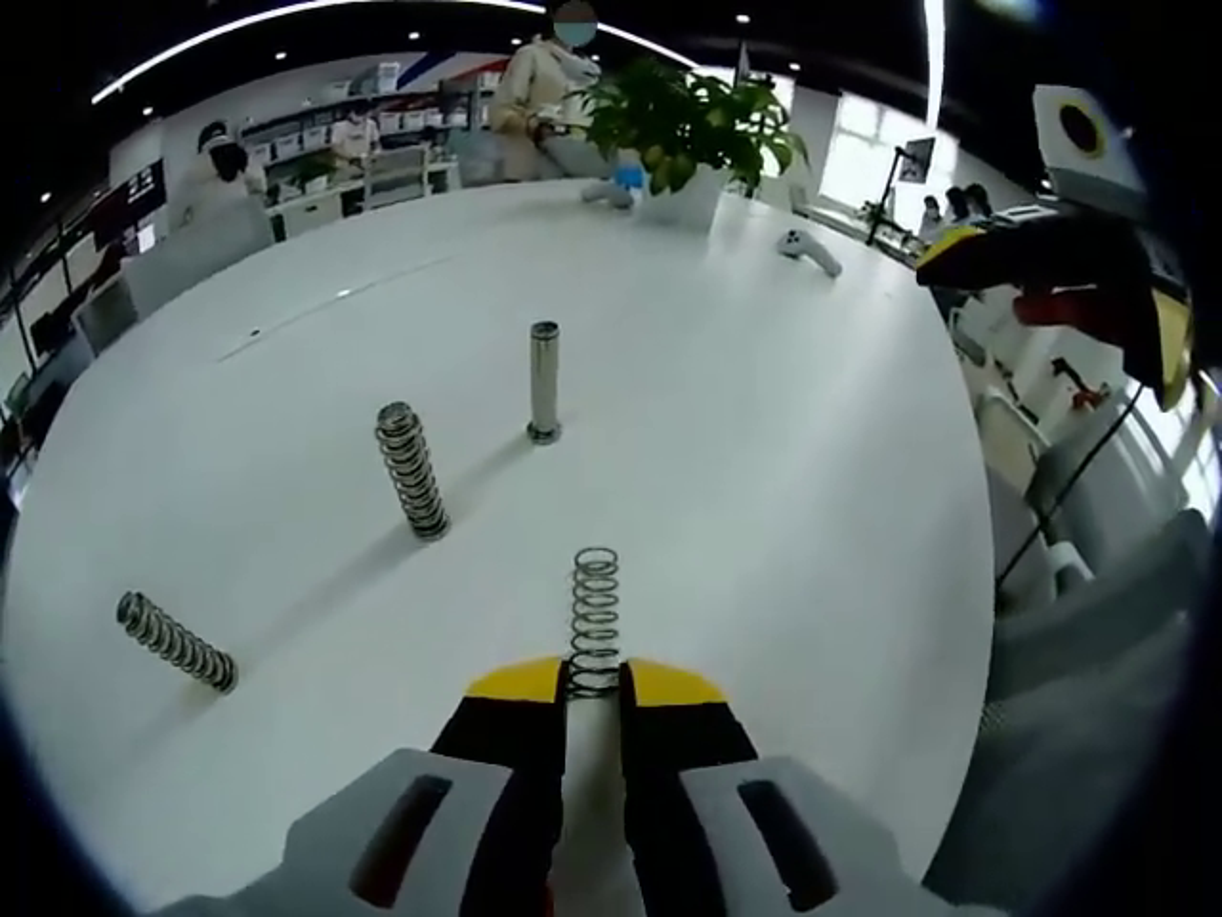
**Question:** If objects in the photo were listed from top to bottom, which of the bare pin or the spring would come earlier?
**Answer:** the bare pin

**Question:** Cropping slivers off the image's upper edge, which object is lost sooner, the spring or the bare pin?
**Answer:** the bare pin

